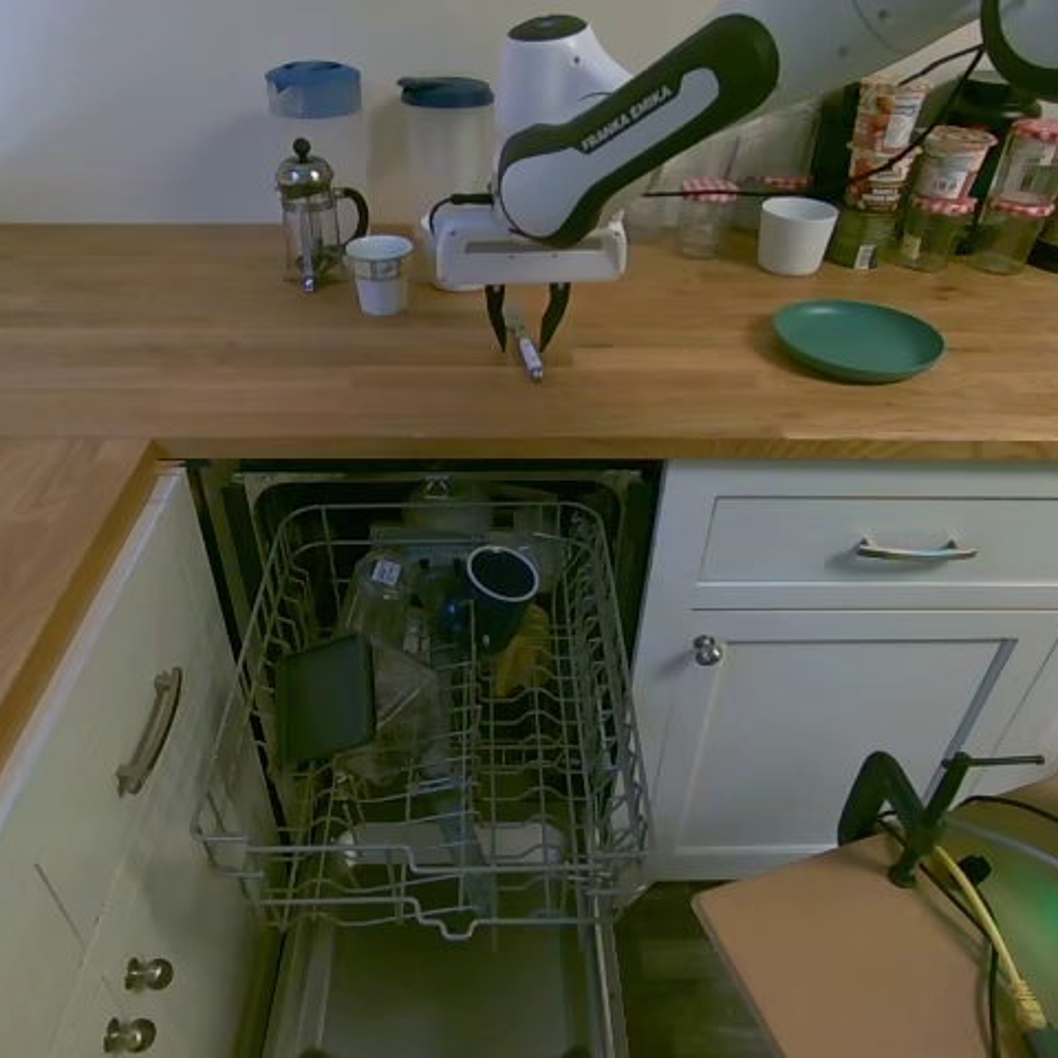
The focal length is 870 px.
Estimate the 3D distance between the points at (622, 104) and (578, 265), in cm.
29.0
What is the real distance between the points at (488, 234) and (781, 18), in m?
0.373
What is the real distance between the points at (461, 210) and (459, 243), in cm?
3.2
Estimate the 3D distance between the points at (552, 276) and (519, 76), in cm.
21.7
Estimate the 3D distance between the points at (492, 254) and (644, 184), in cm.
20.1
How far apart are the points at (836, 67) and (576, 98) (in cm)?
24.6
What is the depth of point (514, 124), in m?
0.776
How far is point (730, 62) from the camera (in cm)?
56.8
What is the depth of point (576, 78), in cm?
73.7
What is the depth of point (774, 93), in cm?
57.8
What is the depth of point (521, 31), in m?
0.739
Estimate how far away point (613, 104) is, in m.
0.629
